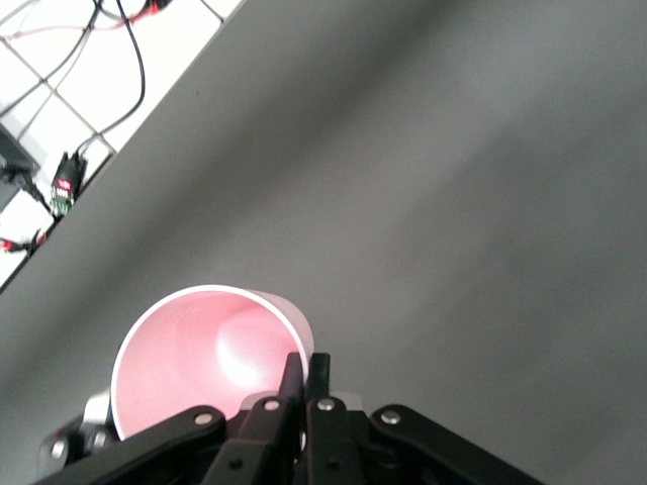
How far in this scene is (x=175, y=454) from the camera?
10.0 centimetres

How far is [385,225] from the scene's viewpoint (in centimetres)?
51.9

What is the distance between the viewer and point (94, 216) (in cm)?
56.7

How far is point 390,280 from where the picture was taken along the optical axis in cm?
52.9

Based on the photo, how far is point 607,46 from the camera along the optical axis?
455 mm

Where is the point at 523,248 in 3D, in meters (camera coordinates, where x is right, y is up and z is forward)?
(0.253, -0.005, 0.502)

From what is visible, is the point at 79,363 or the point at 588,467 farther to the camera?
the point at 79,363

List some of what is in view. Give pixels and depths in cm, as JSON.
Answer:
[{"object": "cup", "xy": [193, 354], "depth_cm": 18.9}]

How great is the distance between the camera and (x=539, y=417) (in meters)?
0.53

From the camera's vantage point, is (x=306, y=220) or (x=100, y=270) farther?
(x=100, y=270)

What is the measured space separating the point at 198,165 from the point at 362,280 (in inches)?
10.82

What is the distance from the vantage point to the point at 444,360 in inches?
21.15

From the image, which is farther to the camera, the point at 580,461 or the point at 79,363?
the point at 79,363

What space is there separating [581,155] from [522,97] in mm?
102

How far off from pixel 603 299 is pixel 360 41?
45.2 cm

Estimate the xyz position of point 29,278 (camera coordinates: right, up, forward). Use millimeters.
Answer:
(-455, -53, 594)

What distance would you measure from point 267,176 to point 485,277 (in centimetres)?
32.0

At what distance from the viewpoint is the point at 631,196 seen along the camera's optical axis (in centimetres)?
47.7
